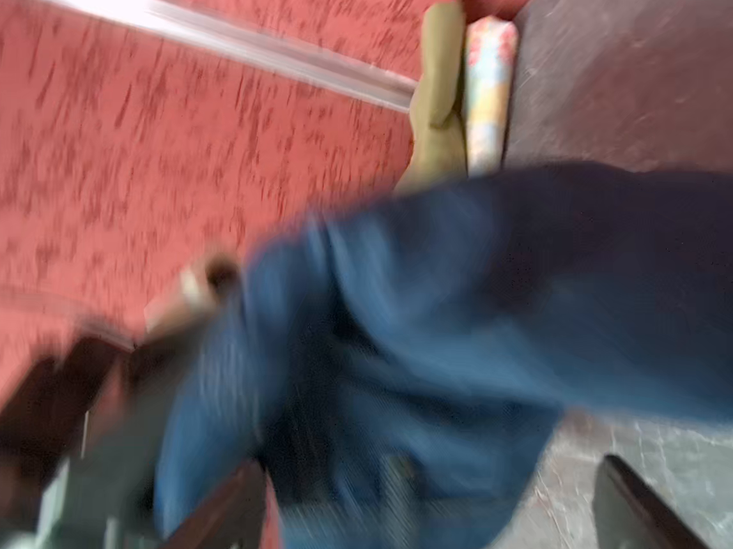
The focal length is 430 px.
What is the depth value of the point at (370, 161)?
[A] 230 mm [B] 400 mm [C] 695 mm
[C]
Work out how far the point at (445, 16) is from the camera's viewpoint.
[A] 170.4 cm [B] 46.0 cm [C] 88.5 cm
[B]
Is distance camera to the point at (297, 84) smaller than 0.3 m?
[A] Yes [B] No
[B]
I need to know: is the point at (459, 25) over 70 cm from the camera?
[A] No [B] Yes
[A]
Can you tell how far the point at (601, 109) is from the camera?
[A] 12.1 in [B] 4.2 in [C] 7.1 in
[A]
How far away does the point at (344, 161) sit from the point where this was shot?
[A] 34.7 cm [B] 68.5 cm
[B]
